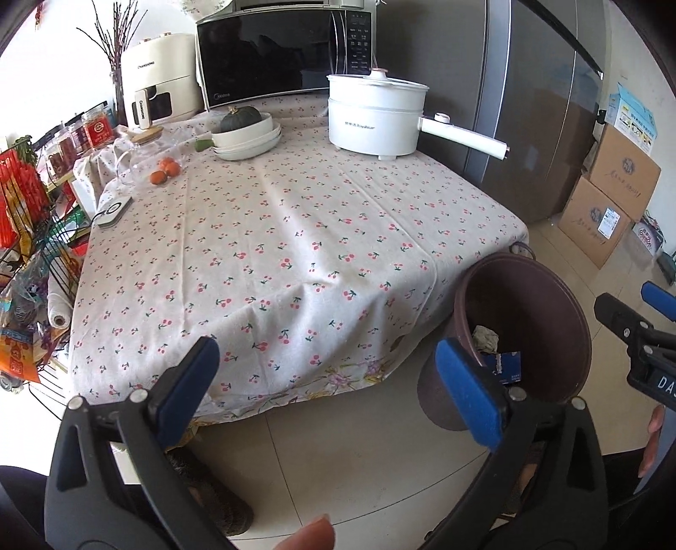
The camera is separated from the white electric pot seen at (376,114) by 45.1 cm.
The stacked bowls seen at (249,140) lies at roughly 50.1 cm from the camera.
From where the picture was taken, the cherry-print tablecloth seen at (296,237) is about 34.2 cm away.
The oranges seen at (165,171) and the cherry-print tablecloth seen at (296,237) sit about 41.9 cm from each other.
Of the point at (325,153) and the point at (314,292), the one with the larger depth is the point at (325,153).
The white electric pot seen at (376,114) and the stacked bowls seen at (249,140) are 27.3 cm apart.
The direct distance between the point at (230,135) and the point at (279,391) works out to 50.1 cm.
